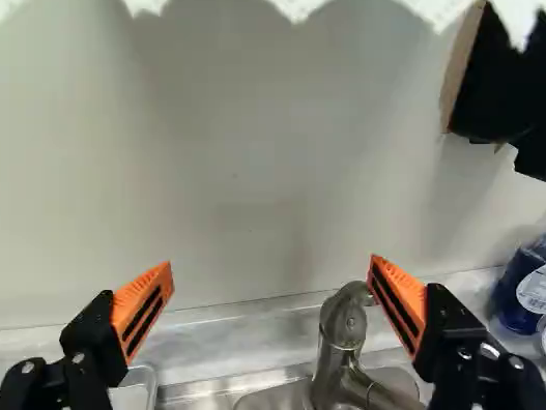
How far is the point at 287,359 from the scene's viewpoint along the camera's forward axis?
0.390 metres

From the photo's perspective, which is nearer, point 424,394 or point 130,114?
point 130,114

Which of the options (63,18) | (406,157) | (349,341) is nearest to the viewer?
(63,18)

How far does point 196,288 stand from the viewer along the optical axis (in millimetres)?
343

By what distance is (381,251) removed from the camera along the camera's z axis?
37.0cm

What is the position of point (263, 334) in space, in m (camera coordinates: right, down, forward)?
(-0.015, 0.200, 0.378)

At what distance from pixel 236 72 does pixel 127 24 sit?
9.1 centimetres

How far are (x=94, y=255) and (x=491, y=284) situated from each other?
599mm

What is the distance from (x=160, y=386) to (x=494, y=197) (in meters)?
0.555

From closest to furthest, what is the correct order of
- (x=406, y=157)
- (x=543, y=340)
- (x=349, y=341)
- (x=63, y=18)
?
(x=63, y=18)
(x=349, y=341)
(x=406, y=157)
(x=543, y=340)

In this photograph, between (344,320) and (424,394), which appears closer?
(344,320)

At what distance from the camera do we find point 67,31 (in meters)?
0.189

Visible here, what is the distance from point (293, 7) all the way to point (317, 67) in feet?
0.167

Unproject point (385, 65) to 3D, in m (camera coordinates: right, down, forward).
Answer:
(0.110, -0.135, 0.244)

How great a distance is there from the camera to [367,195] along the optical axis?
316 millimetres

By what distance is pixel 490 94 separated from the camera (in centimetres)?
24.1

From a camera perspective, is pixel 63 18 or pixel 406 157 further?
pixel 406 157

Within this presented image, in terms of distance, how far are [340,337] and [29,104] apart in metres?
0.358

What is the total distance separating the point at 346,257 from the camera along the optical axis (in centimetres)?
36.4

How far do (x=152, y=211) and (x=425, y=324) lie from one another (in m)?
0.266

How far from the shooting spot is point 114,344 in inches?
4.48

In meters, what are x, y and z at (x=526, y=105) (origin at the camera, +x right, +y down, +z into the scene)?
(0.221, -0.087, 0.216)

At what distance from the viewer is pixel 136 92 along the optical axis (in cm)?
21.8
